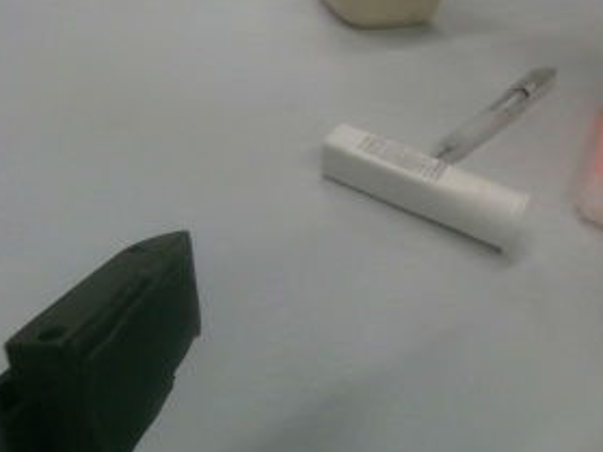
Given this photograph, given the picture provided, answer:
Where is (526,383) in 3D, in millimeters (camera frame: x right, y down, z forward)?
(75, 53, 148)

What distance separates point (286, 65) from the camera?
286 mm

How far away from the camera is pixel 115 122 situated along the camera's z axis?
0.237 meters

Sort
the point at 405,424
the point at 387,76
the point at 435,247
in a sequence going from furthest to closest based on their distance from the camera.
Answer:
the point at 387,76 > the point at 435,247 > the point at 405,424

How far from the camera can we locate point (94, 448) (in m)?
0.064

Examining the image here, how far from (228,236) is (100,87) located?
0.126 metres

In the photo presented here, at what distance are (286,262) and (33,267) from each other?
0.087 meters

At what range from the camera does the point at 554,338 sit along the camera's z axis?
160mm

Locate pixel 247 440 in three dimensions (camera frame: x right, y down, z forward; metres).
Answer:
(-0.015, 0.061, 0.136)

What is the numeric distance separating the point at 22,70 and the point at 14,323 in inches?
6.39

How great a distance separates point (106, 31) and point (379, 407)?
274 mm

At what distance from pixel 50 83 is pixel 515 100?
0.253 m

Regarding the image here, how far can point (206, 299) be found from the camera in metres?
0.168

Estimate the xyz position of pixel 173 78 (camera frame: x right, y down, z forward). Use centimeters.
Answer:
(-6.9, -8.1, 26.7)

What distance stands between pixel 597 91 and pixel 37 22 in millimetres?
358

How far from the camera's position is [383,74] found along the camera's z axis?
28.6 cm

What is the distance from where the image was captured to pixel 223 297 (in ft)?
0.555

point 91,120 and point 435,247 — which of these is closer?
point 435,247

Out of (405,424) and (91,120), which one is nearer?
(405,424)

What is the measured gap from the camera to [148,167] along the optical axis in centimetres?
21.5

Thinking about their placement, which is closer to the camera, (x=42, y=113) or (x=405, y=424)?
(x=405, y=424)

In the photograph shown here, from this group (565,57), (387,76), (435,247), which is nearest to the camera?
(435,247)

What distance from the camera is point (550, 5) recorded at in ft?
1.303
